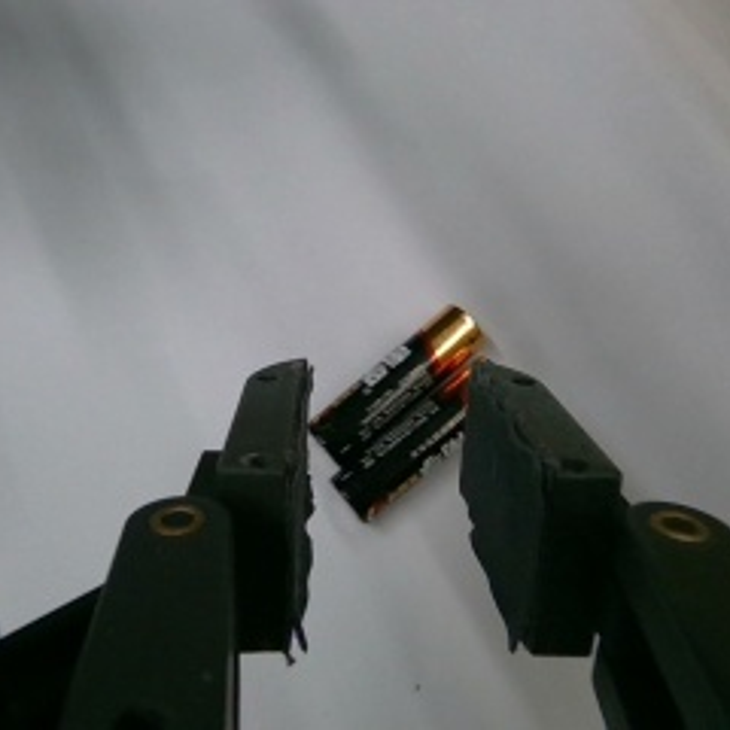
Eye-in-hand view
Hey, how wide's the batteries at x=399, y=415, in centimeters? The batteries at x=399, y=415: about 2.5 cm.
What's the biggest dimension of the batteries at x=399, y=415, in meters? 0.049 m.
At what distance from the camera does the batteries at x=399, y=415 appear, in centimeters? I'd say 15.9 cm.
